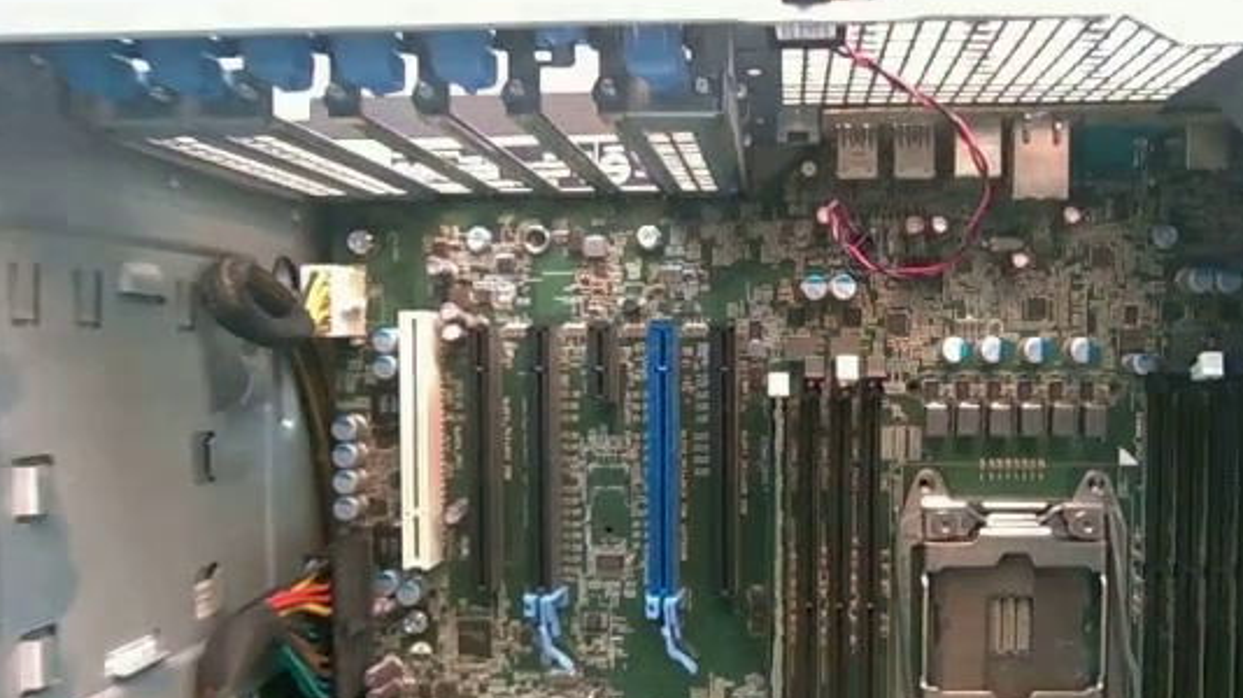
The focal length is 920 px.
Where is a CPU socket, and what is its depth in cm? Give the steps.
Location: (1009, 578)
Edges: (899, 620), (1118, 623)
Size in the image = √((1118 − 899)² + (623 − 620)²) = 219 px
Physical size ≈ 7.4 cm
Distance from the camera = focal length × physical size ÷ size in the image = 920 × 7.4 ÷ 219 = 31.1 cm
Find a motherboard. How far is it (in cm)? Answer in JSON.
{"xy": [694, 480], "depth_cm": 31.6}
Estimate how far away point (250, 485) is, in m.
0.284
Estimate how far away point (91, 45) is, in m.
0.192
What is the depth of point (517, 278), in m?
0.317
